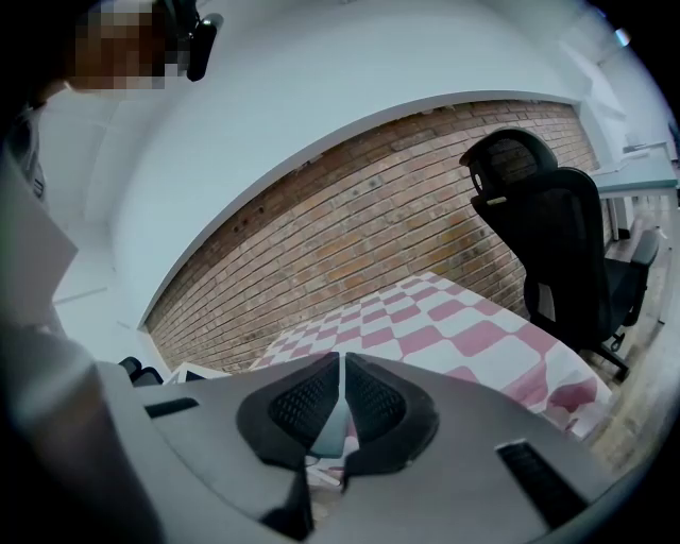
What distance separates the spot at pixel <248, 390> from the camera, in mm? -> 55
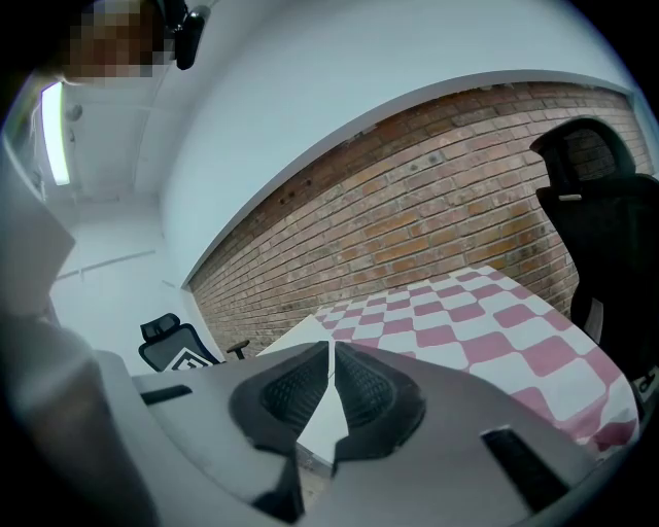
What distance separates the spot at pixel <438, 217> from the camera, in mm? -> 520
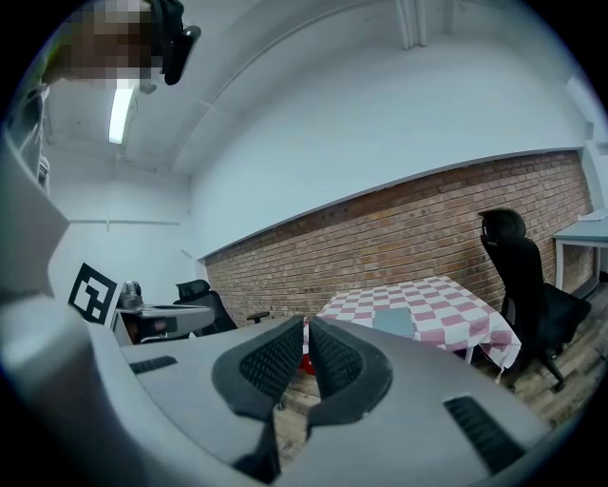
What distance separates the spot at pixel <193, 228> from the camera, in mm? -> 2208
